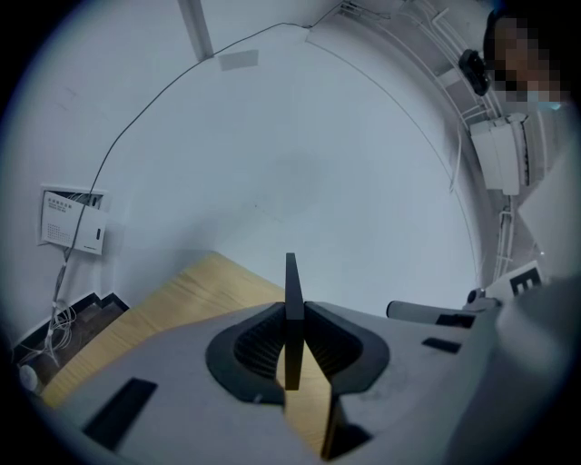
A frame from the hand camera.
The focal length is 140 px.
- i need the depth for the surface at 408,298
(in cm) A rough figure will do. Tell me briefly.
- From the lens, the surface at 408,298 is about 80 centimeters away.
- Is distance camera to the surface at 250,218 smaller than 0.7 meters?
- yep
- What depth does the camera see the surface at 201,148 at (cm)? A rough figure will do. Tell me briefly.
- The distance from the camera to the surface at 201,148 is 46 centimeters.
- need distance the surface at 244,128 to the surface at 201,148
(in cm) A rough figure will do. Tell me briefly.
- Straight-line distance, the surface at 244,128 to the surface at 201,148: 20 centimeters.
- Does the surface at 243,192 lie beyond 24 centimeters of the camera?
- yep
